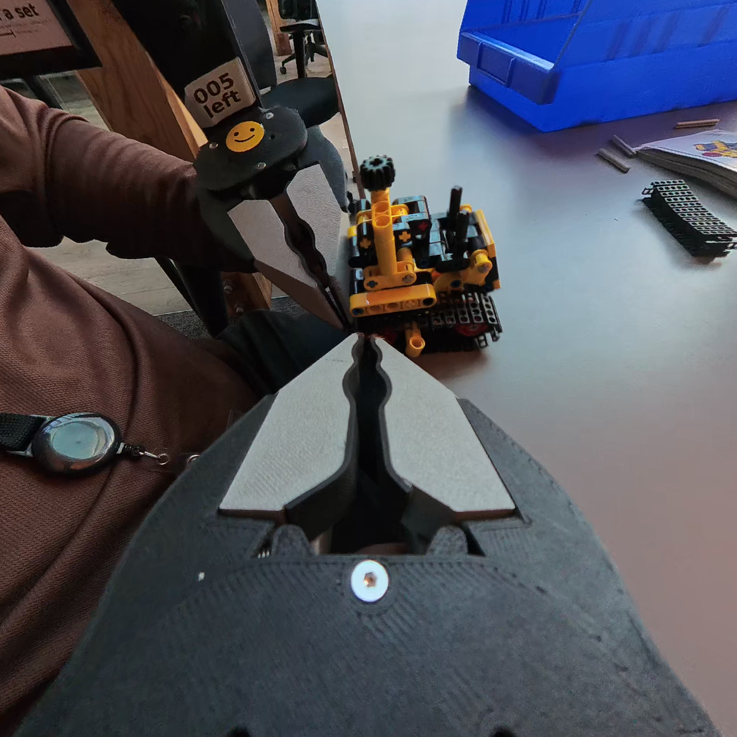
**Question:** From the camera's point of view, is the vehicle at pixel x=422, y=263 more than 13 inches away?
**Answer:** No

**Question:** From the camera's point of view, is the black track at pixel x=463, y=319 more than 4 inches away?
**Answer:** Yes

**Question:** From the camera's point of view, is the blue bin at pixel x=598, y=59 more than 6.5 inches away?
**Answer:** Yes

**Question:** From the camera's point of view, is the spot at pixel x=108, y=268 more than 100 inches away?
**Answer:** No

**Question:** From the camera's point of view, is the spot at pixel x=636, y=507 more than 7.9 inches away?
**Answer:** No

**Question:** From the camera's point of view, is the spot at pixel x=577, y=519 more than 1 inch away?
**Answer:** Yes

